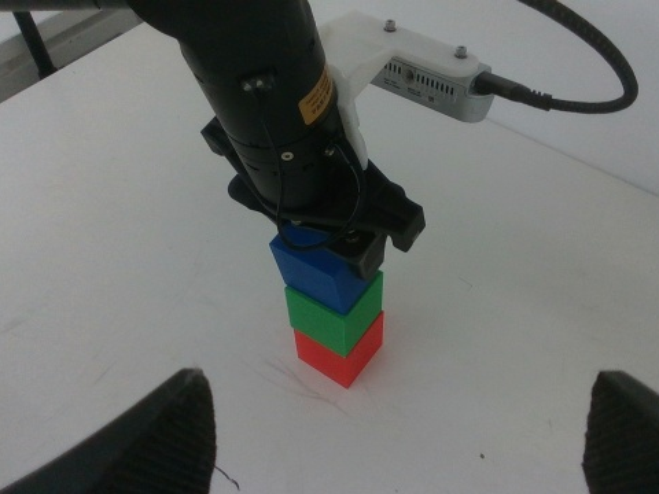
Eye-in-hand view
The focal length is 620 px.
- Is the green cube at a distance of less than 10 cm from the tips of the gripper fingers?
a. Yes b. No
- b. No
